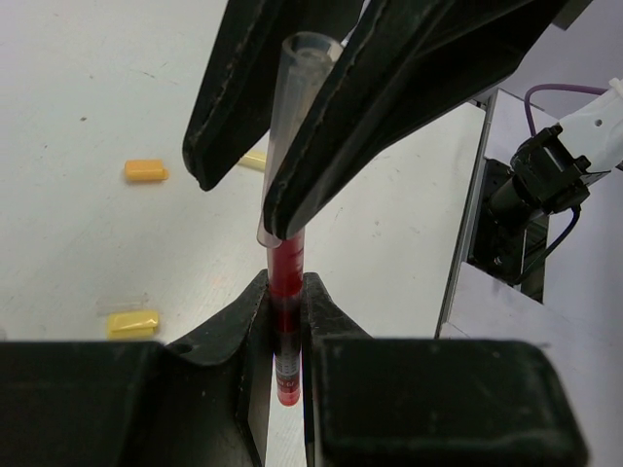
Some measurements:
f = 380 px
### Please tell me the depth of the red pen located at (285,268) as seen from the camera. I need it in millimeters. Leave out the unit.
108

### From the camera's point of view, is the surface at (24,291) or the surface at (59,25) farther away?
surface at (59,25)

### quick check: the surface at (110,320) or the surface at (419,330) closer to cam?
surface at (110,320)

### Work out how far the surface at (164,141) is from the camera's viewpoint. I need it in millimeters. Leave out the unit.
464

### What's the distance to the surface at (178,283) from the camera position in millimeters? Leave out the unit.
384

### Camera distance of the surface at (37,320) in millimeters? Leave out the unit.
337

